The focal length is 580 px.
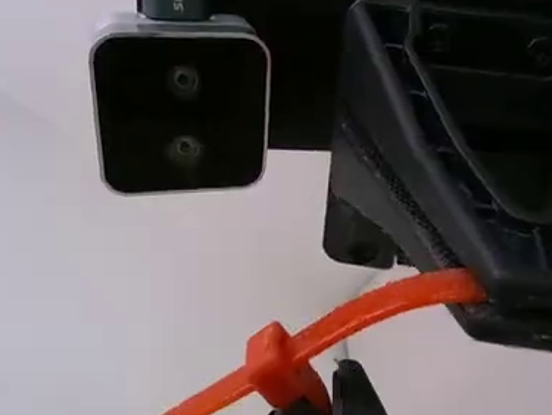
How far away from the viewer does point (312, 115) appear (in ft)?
0.524

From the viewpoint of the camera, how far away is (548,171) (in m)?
0.114

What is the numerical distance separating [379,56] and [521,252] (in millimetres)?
51

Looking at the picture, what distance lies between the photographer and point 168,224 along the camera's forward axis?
89.6 cm

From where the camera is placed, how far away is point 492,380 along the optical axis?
1.970 ft

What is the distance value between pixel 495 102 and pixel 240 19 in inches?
2.70

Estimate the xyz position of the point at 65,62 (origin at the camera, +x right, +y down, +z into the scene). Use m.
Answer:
(-0.301, -0.209, 0.847)

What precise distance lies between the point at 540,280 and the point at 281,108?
105 mm

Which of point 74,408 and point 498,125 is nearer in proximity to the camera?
point 498,125

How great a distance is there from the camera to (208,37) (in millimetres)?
135

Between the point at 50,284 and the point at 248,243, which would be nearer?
the point at 50,284

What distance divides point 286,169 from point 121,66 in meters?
0.778

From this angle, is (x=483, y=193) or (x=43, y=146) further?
(x=43, y=146)

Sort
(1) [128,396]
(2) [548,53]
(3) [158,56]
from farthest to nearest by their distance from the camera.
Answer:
(1) [128,396]
(3) [158,56]
(2) [548,53]

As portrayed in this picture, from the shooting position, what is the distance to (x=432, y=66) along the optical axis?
113 millimetres

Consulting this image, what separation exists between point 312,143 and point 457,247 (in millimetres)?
92

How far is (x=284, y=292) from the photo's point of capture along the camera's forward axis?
3.166 ft

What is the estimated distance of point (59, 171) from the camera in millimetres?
823

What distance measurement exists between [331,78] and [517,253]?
0.312ft

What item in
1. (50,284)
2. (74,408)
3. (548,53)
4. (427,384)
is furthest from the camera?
(427,384)

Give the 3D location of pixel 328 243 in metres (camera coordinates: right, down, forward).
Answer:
(0.014, 0.010, 0.155)

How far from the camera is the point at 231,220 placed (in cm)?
94.1

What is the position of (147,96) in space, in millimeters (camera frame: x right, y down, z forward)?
(-30, -26, 139)
